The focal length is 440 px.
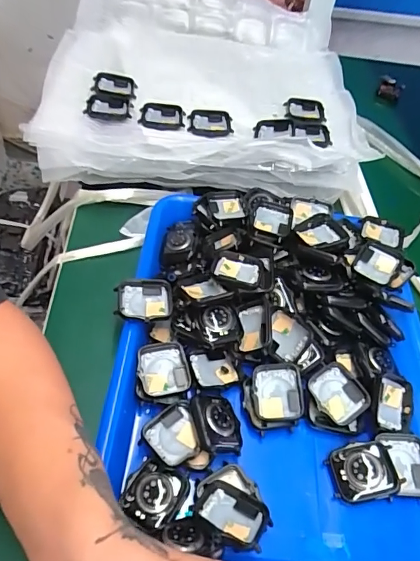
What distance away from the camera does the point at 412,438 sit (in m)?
0.33

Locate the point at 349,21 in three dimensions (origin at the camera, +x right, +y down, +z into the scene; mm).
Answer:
(374, -695, 1175)

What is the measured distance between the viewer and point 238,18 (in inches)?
24.70

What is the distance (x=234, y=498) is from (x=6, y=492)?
14.2 cm

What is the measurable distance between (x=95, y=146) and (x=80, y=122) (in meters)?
0.04

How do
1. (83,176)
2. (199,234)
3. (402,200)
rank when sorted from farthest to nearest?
(402,200)
(83,176)
(199,234)

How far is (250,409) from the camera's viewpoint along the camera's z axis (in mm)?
333

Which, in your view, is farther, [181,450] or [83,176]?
[83,176]

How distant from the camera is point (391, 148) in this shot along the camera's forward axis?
579 mm

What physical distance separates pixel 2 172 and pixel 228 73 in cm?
121.1

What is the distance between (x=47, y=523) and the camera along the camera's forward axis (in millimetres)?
211

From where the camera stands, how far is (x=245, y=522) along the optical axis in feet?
0.92

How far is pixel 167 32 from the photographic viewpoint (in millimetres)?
626

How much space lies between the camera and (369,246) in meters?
0.40

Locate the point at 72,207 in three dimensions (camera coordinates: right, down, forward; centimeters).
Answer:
(-14.9, -7.9, 47.2)

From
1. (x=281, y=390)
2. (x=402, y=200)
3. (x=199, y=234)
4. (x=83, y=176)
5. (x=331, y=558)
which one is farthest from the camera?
(x=402, y=200)

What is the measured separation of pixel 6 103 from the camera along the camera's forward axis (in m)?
1.50

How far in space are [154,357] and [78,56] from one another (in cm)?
37.6

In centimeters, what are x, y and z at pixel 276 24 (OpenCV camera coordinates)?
(9.4, -36.2, 61.8)

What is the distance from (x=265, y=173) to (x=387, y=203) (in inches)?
9.59

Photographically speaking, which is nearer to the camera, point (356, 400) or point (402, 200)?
point (356, 400)

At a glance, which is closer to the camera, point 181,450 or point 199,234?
point 181,450

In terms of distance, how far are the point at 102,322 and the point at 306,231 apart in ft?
0.67
